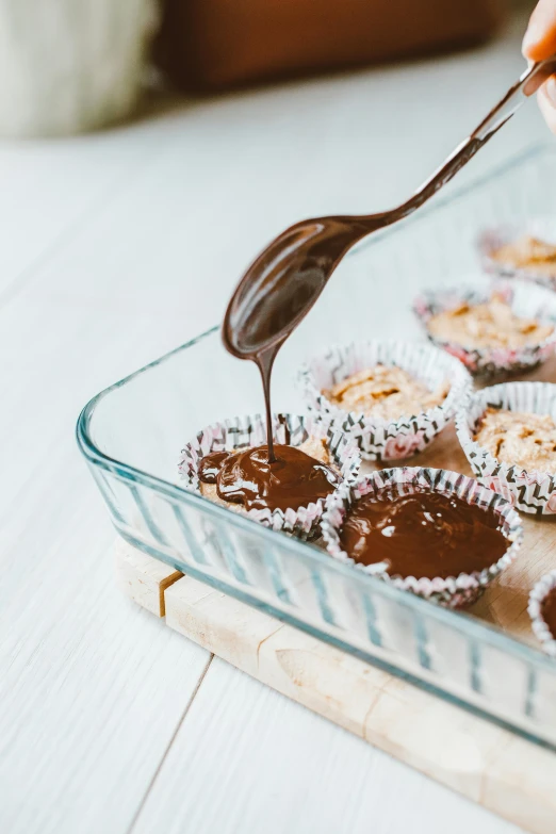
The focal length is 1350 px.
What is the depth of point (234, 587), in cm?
44.1
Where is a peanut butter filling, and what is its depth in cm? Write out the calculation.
Pixel: (385, 393)
Edge pixels: (323, 391), (445, 395)
Size in the image = √((445 - 323)² + (395 - 391)²) = 122 px
Real size ≈ 4.8 cm
Depth = focal length · real size / size in the image = 1350 · 4.8 / 122 = 53.1 cm
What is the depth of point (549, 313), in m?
0.592
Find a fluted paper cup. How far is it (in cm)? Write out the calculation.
Pixel: (376, 427)
Edge pixels: (299, 382), (459, 402)
Size in the image = √((459 - 299)² + (402 - 382)²) = 161 px
Real size ≈ 6.3 cm
Depth = focal length · real size / size in the image = 1350 · 6.3 / 161 = 52.8 cm
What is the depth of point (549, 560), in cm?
46.2
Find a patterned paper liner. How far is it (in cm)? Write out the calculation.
Pixel: (436, 484)
Edge pixels: (327, 501), (514, 556)
Size in the image = √((514 - 327)² + (556 - 501)²) = 195 px
Real size ≈ 6.6 cm
Depth = focal length · real size / size in the image = 1350 · 6.6 / 195 = 45.7 cm
